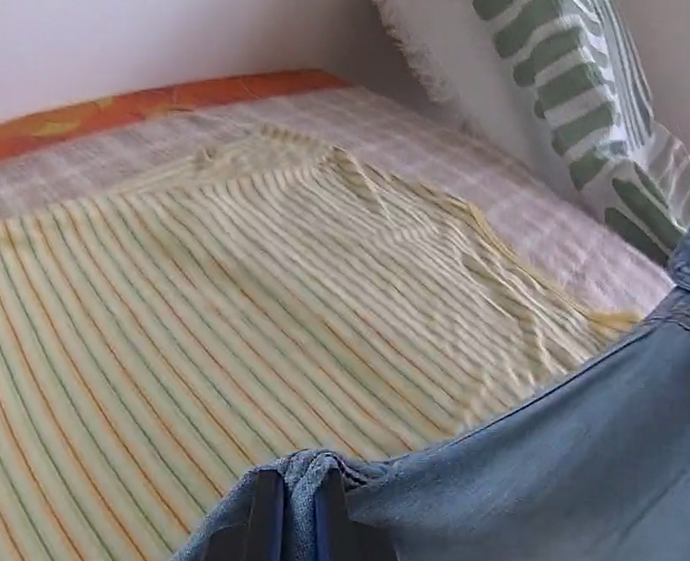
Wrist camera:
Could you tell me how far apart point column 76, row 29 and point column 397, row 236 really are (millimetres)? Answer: 339 mm
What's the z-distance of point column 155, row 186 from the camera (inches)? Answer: 13.4 in
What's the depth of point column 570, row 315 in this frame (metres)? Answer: 0.350 m
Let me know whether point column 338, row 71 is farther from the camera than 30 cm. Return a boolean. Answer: true
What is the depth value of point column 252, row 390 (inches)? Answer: 8.9 in
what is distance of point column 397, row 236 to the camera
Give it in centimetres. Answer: 35.8 cm
